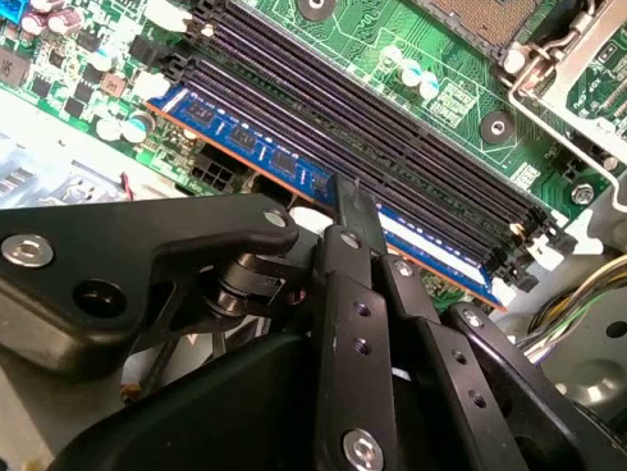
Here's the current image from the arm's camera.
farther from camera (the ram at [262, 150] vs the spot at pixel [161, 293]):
the ram at [262, 150]
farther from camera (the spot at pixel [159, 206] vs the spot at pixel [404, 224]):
the spot at pixel [404, 224]
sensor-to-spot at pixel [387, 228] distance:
17.1 centimeters
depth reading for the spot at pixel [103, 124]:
17.5 centimeters
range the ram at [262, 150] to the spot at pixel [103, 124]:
5.9 centimeters
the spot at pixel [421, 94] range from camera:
16.4 centimeters
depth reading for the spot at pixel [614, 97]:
16.8 centimeters
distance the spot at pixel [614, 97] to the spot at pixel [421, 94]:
6.8 centimeters
